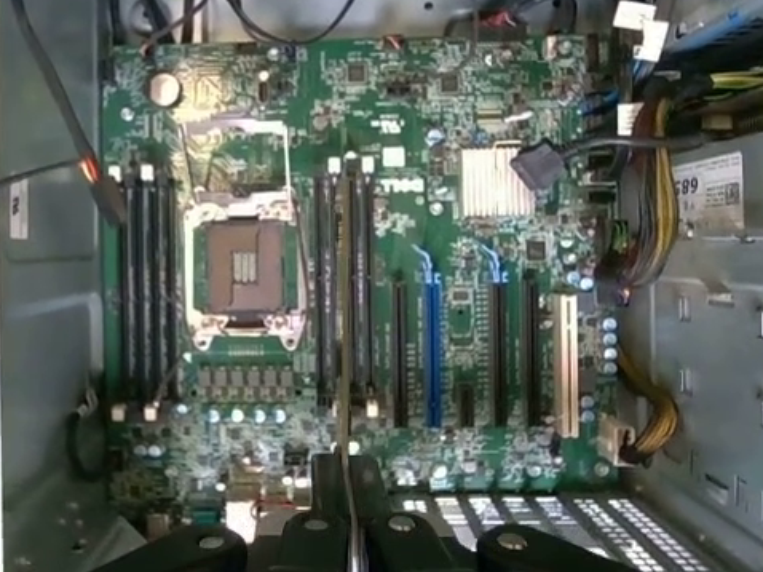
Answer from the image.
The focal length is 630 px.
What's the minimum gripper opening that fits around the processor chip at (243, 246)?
roughly 4.9 cm

